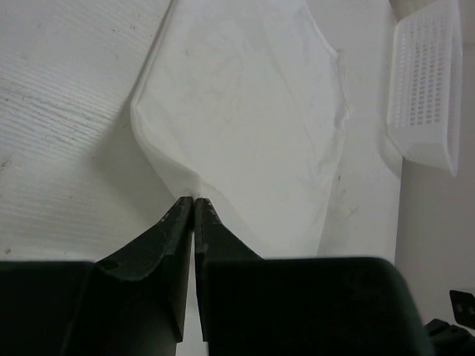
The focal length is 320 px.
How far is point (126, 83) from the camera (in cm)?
21.7
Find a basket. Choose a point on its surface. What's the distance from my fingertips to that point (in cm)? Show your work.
Where the fingertips would meet: at (192, 205), depth ≈ 14.9 cm
Basket: at (426, 81), depth ≈ 62.1 cm
Forward = object depth - fingertip depth = 62.1 - 14.9 = 47.2 cm
Right of the fingertips ≈ 43.8 cm
Down from the fingertips ≈ -18.6 cm
Distance = √(forward² + right² + down²) = √(47.2² + 43.8² + (-18.6)²) = 67.0 cm
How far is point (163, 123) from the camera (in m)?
0.240
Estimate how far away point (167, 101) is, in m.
0.243
